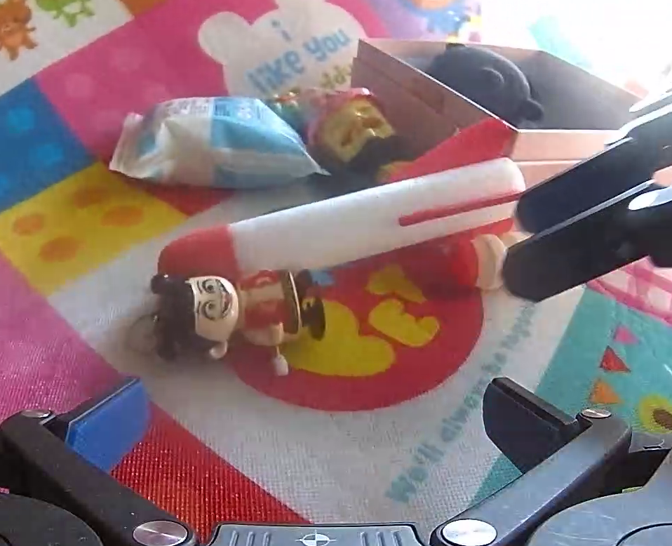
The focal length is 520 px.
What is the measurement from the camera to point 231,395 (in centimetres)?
18.5

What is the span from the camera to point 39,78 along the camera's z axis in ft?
1.06

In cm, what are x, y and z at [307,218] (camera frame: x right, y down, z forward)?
(-1.2, -2.2, 21.4)

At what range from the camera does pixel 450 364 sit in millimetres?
207

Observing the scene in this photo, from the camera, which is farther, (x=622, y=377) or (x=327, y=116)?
(x=327, y=116)

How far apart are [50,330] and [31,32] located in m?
0.27

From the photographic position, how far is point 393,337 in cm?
21.8

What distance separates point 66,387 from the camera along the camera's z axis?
7.05 inches

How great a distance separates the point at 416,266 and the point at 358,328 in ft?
0.19

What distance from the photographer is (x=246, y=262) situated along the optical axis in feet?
0.68

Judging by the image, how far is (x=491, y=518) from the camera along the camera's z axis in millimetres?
67

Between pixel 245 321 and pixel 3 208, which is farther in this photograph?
pixel 3 208

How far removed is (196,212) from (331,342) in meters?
0.12

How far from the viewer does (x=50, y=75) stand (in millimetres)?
329

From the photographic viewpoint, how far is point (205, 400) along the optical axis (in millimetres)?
182

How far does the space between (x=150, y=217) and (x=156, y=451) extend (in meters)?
0.15

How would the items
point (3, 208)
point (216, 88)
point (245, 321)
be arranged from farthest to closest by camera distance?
point (216, 88) > point (3, 208) > point (245, 321)

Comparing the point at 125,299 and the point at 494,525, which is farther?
the point at 125,299

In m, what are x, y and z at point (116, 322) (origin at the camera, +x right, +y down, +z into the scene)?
(-0.093, 0.022, 0.210)

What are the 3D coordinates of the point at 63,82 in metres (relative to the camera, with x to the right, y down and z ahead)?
(-0.200, -0.139, 0.332)

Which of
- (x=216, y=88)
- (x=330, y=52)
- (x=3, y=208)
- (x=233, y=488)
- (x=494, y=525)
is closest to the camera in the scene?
(x=494, y=525)

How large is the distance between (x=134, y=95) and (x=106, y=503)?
351mm

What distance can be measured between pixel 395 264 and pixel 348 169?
73 mm
